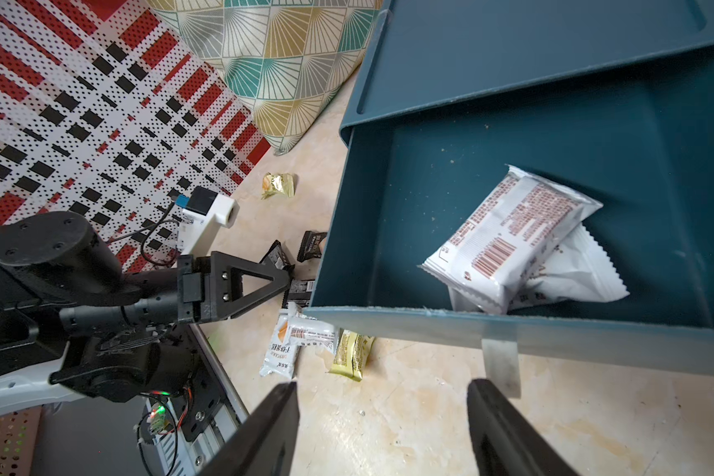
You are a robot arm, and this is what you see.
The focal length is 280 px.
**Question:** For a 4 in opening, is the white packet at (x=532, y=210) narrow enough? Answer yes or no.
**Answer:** Yes.

